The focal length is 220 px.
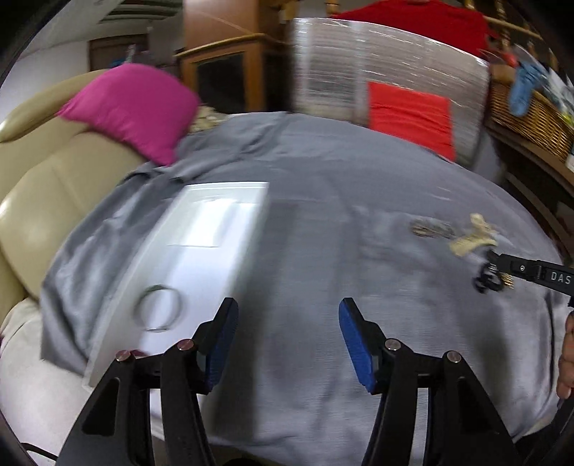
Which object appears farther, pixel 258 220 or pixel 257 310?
pixel 258 220

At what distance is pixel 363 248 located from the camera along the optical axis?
286 mm

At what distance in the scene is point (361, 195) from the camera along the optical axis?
15.62 inches

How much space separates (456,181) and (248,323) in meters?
0.666

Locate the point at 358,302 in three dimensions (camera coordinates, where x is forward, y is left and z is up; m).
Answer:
(0.222, -0.077, -0.060)

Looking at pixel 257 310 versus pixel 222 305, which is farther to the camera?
pixel 257 310

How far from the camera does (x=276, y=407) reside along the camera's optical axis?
15.2cm

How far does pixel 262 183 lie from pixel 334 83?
0.891 m

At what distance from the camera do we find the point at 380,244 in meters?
0.299

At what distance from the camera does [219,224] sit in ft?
1.026

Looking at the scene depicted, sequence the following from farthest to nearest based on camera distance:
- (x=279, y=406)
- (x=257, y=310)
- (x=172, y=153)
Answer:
1. (x=172, y=153)
2. (x=257, y=310)
3. (x=279, y=406)

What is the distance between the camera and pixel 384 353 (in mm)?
70

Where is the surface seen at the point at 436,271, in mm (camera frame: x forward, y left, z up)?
(247, -203, -35)

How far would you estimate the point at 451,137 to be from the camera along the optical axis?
67.4cm

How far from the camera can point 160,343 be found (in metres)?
0.193

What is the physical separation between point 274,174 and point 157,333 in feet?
1.226

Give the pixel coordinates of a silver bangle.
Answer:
[157,312]

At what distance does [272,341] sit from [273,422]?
8.1 cm
